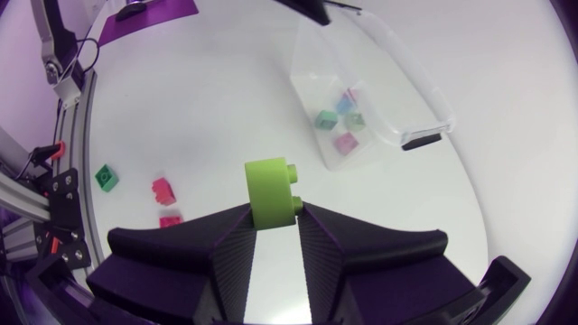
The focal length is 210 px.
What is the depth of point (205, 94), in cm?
36.3
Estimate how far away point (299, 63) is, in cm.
36.3
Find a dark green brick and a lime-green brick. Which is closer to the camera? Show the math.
Dark green brick: pixel (107, 177), depth ~ 23.9 cm
Lime-green brick: pixel (270, 191), depth ~ 9.3 cm
Compare the depths: 9.3 < 23.9
Answer: lime-green brick
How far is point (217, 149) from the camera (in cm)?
32.1
